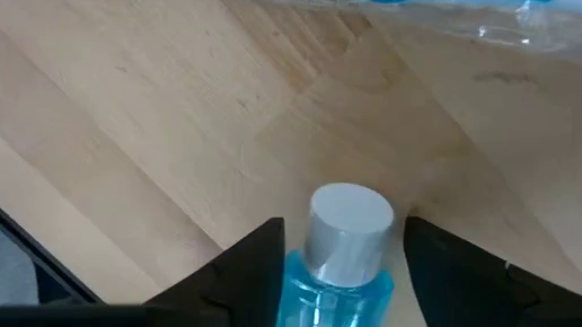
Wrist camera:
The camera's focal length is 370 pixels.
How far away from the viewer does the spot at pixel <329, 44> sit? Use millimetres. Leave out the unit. 90
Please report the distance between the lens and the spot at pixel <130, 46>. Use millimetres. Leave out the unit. 112
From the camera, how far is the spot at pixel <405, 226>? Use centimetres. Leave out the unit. 10.5
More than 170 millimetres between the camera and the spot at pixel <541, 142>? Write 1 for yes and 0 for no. 0
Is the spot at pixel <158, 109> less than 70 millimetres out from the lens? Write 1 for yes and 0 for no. 0
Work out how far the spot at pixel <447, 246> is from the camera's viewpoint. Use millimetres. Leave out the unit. 81
